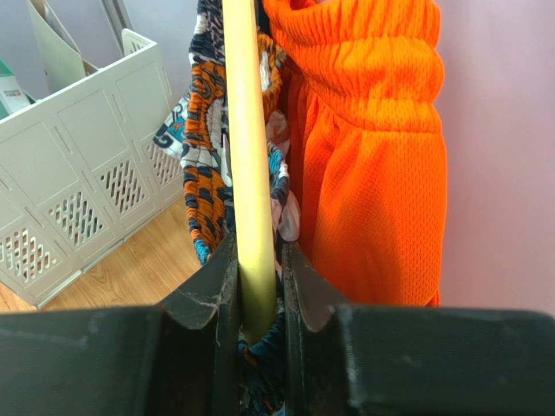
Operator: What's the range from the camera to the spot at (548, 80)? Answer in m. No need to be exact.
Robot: 0.26 m
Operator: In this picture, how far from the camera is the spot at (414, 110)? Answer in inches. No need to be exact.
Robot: 6 in
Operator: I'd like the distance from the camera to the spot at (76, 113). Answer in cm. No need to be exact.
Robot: 44 cm
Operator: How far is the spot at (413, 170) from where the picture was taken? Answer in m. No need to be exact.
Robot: 0.16 m
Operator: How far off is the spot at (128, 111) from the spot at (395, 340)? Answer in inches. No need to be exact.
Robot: 21 in
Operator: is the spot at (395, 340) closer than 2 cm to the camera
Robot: nope
